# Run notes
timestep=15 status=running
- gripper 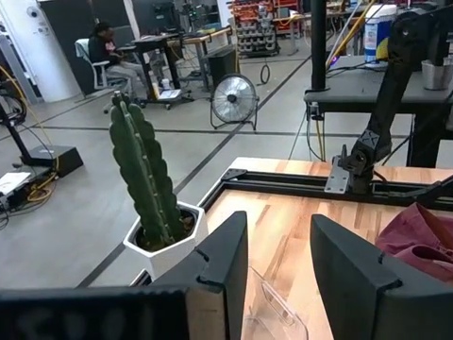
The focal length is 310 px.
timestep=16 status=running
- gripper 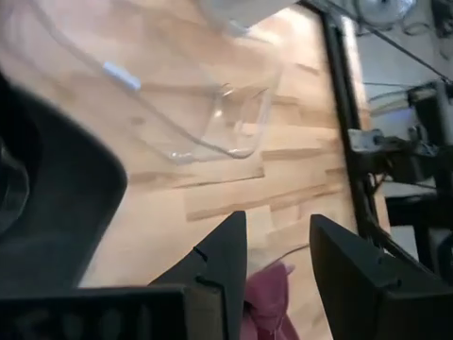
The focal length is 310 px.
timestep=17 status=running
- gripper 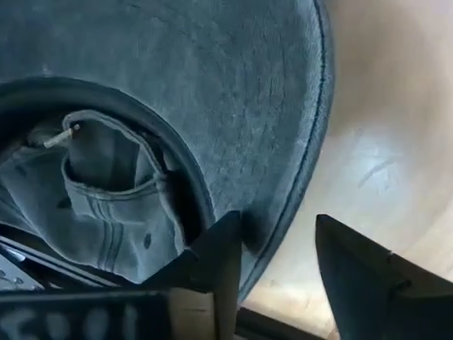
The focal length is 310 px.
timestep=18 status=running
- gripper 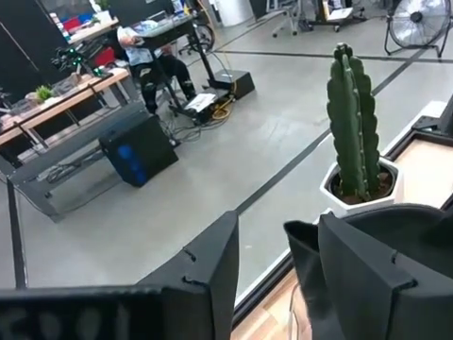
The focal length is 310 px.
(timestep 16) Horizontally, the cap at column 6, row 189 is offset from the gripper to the left.
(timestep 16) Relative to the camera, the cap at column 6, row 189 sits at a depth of 9.6 inches.
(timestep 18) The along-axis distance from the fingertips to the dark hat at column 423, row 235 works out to 6.4 inches.
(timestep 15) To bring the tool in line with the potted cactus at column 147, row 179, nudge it left.
